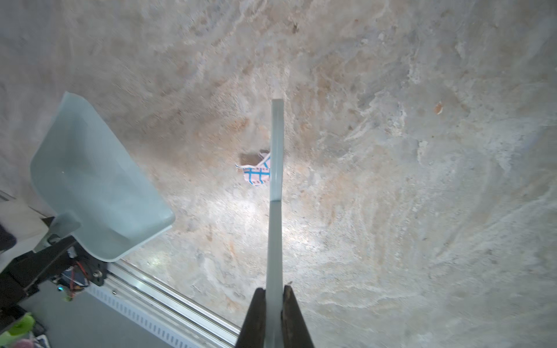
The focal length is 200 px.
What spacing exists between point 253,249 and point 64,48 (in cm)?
42.7

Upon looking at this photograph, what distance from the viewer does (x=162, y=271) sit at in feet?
1.229

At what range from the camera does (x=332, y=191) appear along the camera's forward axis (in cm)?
25.5

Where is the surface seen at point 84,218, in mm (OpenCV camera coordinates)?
(-203, 30, 215)

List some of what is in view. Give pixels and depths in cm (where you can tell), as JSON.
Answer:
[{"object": "scrap", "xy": [256, 174], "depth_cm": 27.8}, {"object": "dustpan", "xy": [93, 186], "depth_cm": 20.4}, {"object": "brush", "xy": [277, 145]}]

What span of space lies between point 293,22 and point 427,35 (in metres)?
0.138

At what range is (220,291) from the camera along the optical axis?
1.138ft

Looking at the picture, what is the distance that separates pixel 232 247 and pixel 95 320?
1.429 ft

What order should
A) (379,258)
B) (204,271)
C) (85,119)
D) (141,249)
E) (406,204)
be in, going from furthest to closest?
(141,249), (204,271), (379,258), (406,204), (85,119)

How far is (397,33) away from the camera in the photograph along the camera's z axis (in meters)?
0.201

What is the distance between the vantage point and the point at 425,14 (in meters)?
0.192

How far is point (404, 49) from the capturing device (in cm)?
20.2

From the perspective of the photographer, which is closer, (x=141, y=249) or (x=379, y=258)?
(x=379, y=258)

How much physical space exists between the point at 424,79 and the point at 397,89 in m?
0.025

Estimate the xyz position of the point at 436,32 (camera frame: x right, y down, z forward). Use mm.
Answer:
(165, -144, 193)

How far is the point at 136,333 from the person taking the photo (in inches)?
17.05

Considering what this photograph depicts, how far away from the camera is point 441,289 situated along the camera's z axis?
0.811 feet

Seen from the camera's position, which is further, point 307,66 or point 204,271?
point 204,271
